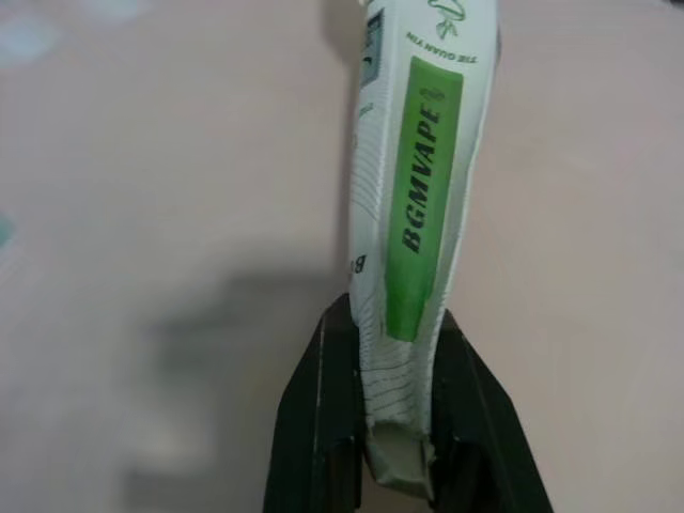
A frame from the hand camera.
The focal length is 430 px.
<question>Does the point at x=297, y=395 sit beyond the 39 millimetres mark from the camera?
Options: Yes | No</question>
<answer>Yes</answer>
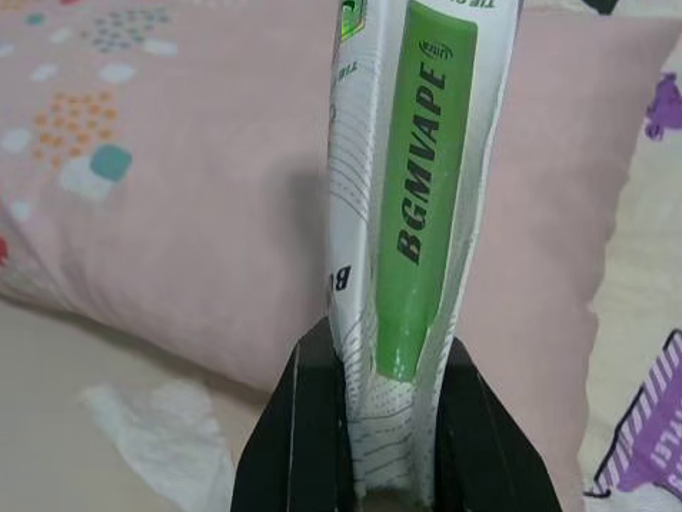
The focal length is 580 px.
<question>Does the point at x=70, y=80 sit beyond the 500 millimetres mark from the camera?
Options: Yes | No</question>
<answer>No</answer>
